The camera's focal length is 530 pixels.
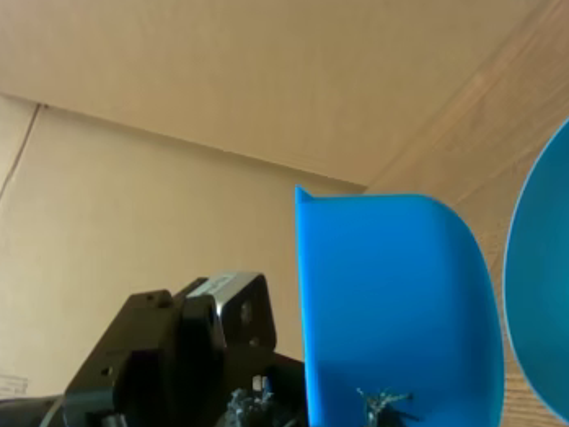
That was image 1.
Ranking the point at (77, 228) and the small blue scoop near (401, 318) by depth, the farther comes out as the point at (77, 228).
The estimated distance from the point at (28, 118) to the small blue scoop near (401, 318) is 96.7 centimetres.
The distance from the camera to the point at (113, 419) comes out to 12.8 centimetres.
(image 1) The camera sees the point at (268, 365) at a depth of 17.4 centimetres.
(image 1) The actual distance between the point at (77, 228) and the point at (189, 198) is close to 19.3 centimetres.
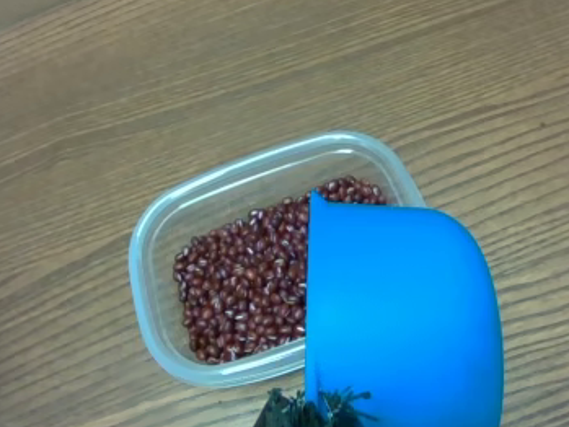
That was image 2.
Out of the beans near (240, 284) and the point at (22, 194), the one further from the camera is the point at (22, 194).
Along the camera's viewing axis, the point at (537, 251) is 31.6 centimetres out.
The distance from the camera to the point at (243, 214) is 32.6 centimetres.
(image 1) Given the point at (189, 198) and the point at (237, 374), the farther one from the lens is the point at (189, 198).
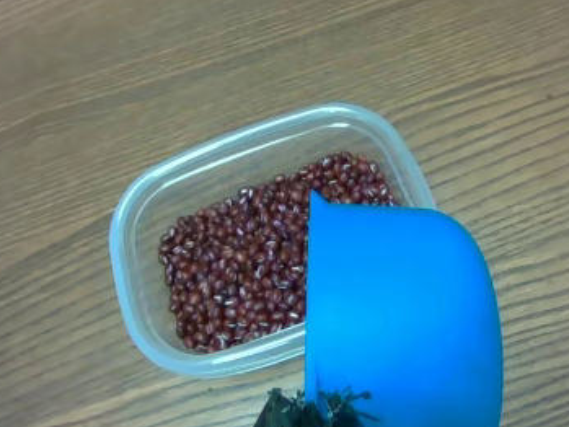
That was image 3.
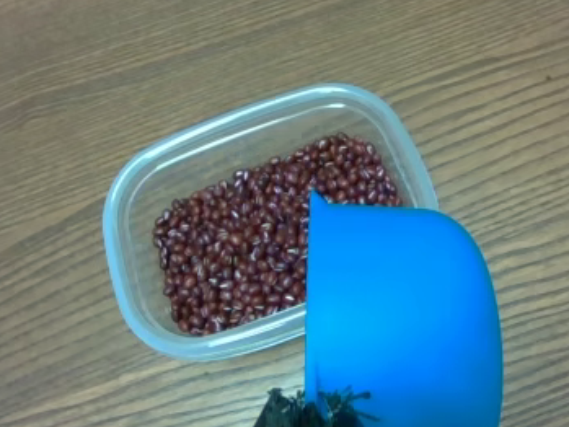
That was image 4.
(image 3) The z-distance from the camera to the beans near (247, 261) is 28.2 centimetres.
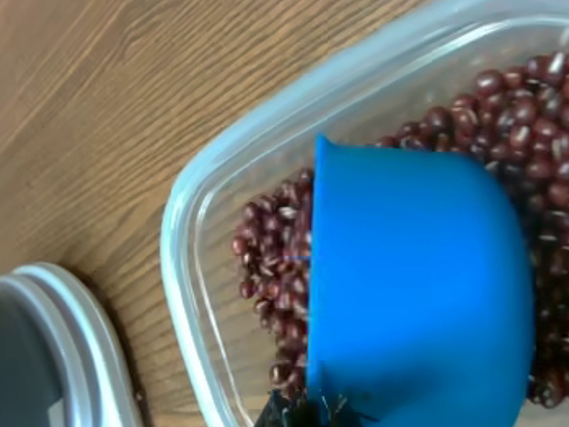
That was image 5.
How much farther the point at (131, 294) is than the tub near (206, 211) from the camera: 15.0 centimetres.
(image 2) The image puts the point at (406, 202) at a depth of 27.3 centimetres.
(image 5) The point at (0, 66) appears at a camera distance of 40.1 centimetres.
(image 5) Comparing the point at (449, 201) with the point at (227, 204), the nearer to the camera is the point at (449, 201).
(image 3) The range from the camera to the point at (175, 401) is 30.7 centimetres.
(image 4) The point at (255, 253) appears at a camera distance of 27.2 centimetres.
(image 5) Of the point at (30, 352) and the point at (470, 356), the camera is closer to the point at (470, 356).
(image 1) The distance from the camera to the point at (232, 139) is 92.6 centimetres.
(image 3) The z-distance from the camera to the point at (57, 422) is 31.6 centimetres.
